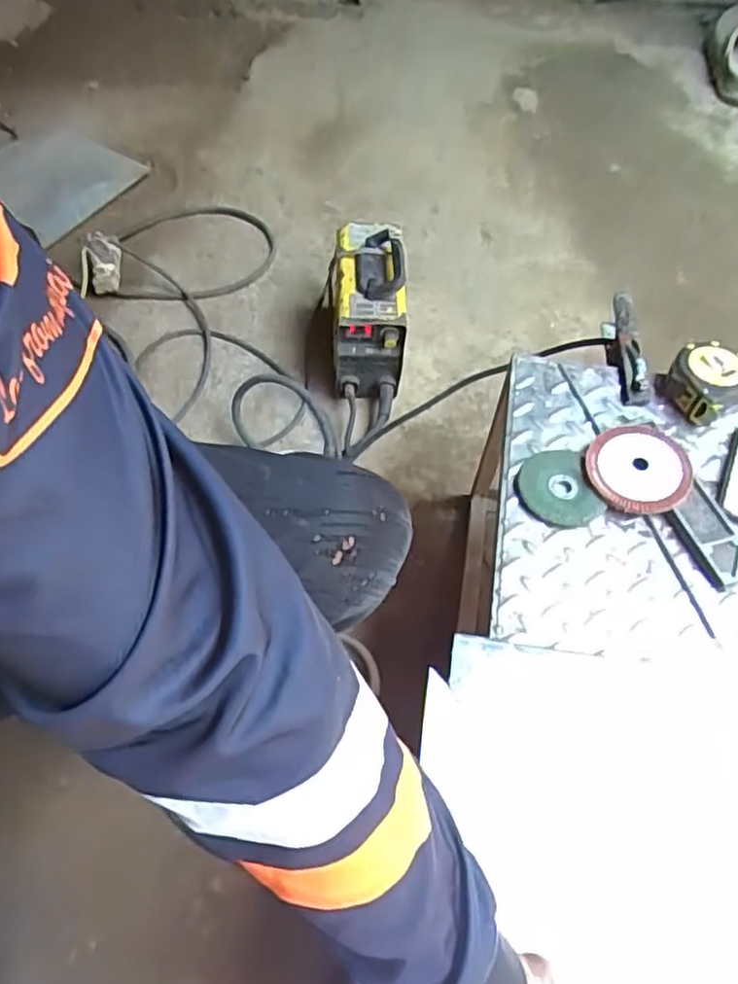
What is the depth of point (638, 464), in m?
0.648
